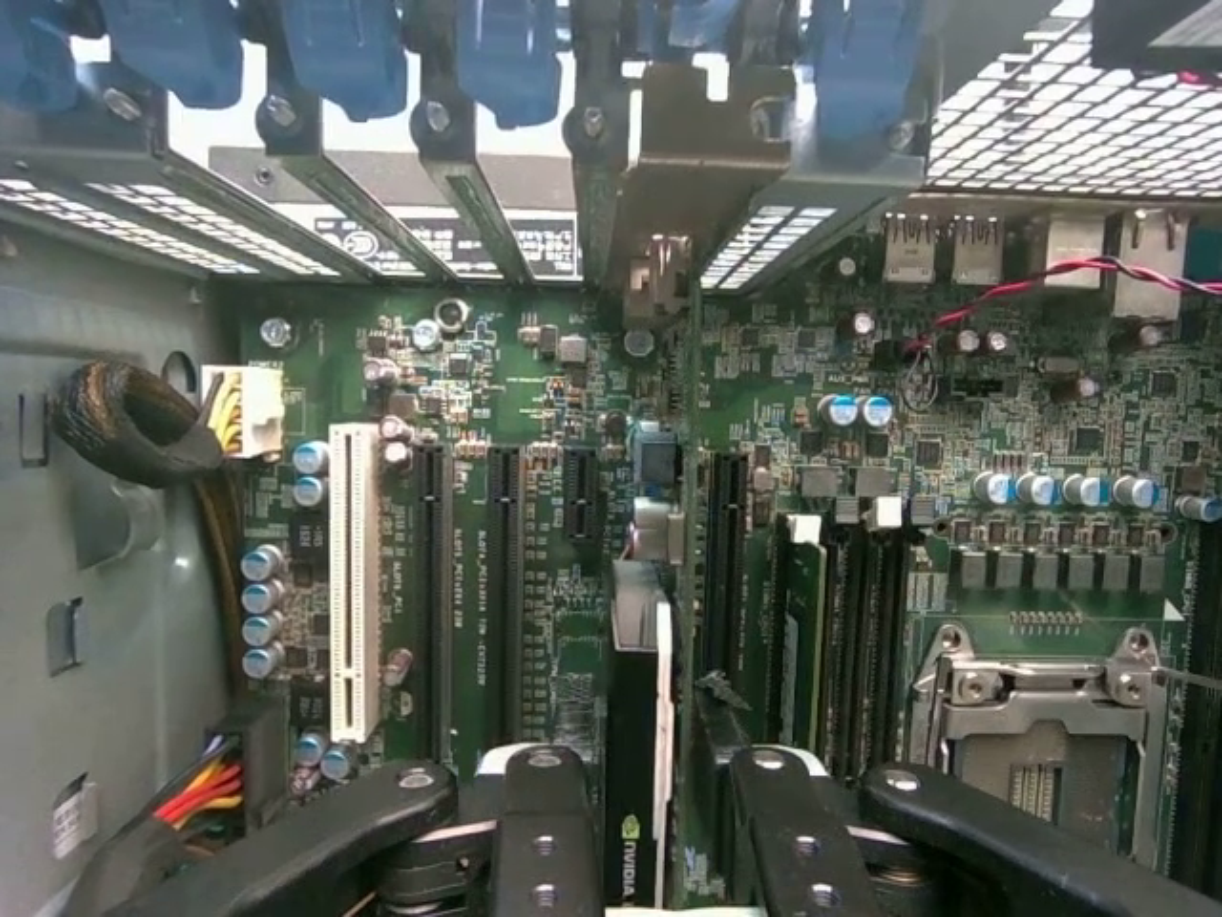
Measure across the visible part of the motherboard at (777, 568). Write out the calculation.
Physical span ≈ 27.3 cm
Edge pixels: (244, 608), (1202, 538)
Apparent span = √((1202 - 244)² + (608 - 538)²) = 961 px
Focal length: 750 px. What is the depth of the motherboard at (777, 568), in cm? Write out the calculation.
Depth = focal length · physical span / apparent span = 750 · 27.3 / 961 = 21.3 cm
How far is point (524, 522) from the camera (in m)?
0.211
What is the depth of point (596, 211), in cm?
12.2
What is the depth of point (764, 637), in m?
0.214
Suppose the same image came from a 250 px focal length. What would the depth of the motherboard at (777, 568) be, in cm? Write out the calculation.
Depth = focal length · physical span / apparent span = 250 · 27.3 / 961 = 7.1 cm
